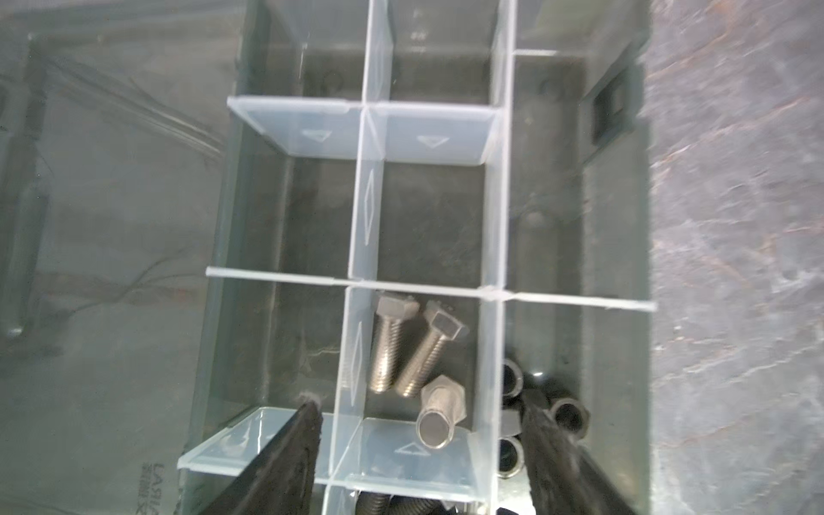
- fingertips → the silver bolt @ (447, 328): 6cm
